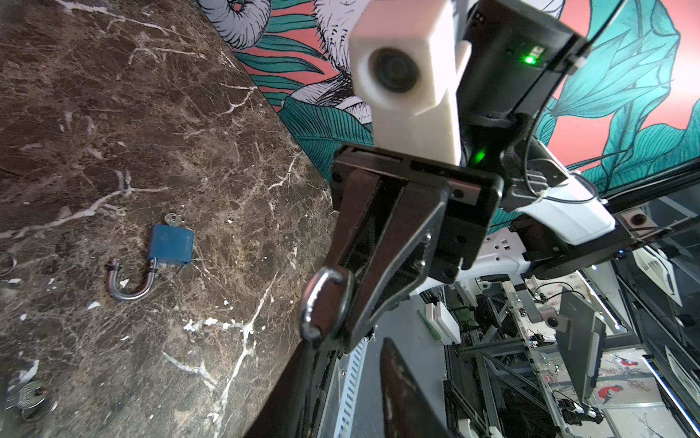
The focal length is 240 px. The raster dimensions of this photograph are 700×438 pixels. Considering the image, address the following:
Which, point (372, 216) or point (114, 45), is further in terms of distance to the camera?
point (114, 45)

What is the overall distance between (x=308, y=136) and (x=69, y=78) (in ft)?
1.55

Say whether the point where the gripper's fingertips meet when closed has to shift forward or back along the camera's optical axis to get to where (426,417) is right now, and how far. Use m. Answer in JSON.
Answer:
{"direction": "back", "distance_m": 0.035}

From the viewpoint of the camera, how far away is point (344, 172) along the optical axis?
153 millimetres

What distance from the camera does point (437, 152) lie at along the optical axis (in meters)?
0.14

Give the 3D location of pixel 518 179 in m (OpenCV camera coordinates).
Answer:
(0.147, -0.025, 0.205)

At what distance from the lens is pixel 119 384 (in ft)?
0.73

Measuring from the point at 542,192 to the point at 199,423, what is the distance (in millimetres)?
398

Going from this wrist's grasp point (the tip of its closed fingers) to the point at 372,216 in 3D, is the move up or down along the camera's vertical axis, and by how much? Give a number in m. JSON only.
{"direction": "up", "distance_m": 0.048}

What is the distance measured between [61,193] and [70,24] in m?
0.23

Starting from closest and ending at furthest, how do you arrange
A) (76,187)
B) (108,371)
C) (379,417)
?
(108,371) → (76,187) → (379,417)

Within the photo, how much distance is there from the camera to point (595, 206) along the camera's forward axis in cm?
29.2

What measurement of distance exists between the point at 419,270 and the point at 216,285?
28.7cm

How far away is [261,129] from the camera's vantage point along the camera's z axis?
542 millimetres

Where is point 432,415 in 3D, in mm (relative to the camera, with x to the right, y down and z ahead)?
(22, 47, 60)

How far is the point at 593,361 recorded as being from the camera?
49.2 centimetres

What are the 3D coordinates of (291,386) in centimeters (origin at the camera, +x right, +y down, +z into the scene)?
(-1.5, 4.6, 7.0)

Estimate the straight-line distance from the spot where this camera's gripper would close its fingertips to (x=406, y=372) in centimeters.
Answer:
2.9

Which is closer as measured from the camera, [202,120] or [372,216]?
[372,216]

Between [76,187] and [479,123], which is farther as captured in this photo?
[76,187]

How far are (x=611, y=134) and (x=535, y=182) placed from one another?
551mm

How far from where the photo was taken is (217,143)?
42.7 centimetres

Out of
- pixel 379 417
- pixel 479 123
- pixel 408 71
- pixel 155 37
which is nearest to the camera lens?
pixel 408 71

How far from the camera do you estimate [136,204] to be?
0.29 meters

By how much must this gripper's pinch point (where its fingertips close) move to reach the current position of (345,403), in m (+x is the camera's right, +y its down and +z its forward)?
(0.006, 0.253, 0.321)

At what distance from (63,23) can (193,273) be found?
1.099 ft

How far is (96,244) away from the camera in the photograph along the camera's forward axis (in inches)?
9.83
